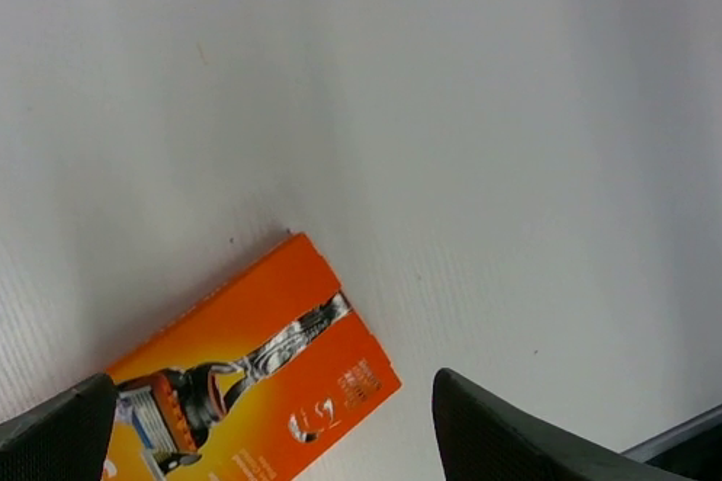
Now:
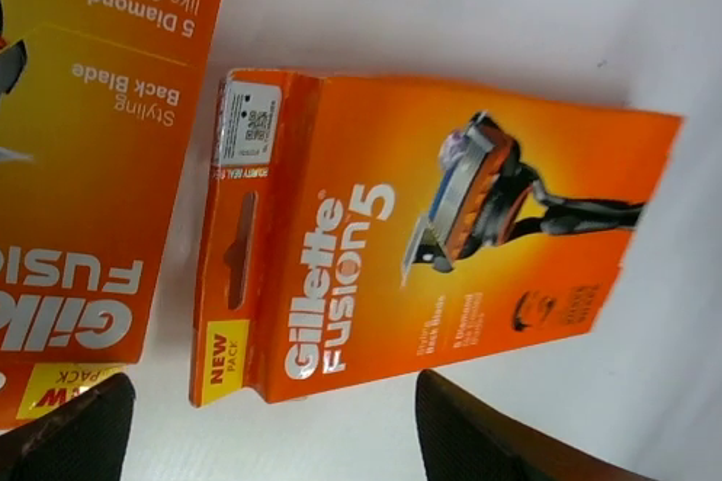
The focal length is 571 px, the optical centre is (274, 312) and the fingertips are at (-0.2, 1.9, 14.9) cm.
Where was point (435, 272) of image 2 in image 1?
[188, 467]
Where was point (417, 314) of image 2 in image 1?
out of view
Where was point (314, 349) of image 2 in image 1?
out of view
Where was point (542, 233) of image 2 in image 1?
[256, 382]
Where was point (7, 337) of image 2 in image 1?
out of view
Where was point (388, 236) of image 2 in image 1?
[129, 478]
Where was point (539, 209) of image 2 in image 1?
[236, 375]
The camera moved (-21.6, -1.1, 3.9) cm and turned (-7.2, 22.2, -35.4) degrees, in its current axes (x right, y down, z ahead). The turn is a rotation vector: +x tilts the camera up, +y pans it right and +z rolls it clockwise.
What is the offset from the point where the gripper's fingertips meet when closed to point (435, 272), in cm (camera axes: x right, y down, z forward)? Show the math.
Same point in image 1: (188, 467)
Lens distortion: small
Without the rotation = (188, 467) rotated by (7.2, -22.2, 35.4) degrees = (-115, 252)
Parallax in x = -115 − 435 = -550 px
Pixels from centre = -115 − 274 = -389 px
Depth = (focal length × move right − pixels from centre × move ahead) ÷ parallax = (571 × (-21.6) − (-389) × 3.9) ÷ (-550) = (-12333.6 − (-1517.1)) ÷ (-550) = -10816.5 ÷ (-550) = 19.7 cm
Right of the camera = (x − centre x) × depth ÷ focal length = (435 − 274) × 19.7 ÷ 571 = 5.6 cm
Down from the camera = (y − centre y) × depth ÷ focal length = (272 − 312) × 19.7 ÷ 571 = -1.4 cm
From the fingertips = (right, down, depth) − fingertips = (5.6, -1.4, 19.7) − (-0.2, 1.9, 14.9) = (5.8, -3.3, 4.8) cm
Would closing now pinch that exact spot? no
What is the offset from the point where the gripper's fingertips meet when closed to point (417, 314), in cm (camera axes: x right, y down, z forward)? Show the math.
Same point in image 1: out of view, so can't triangulate
Depth ≈ 19.9 cm
Right of the camera = (x − centre x) × depth ÷ focal length = (417 − 274) × 19.9 ÷ 571 = 5.0 cm
Down from the camera = (y − centre y) × depth ÷ focal length = (314 − 312) × 19.9 ÷ 571 = 0.1 cm
From the fingertips = (right, down, depth) − fingertips = (5.0, 0.1, 19.9) − (-0.2, 1.9, 14.9) = (5.2, -1.8, 5.0) cm
Would closing now pinch that exact spot? no
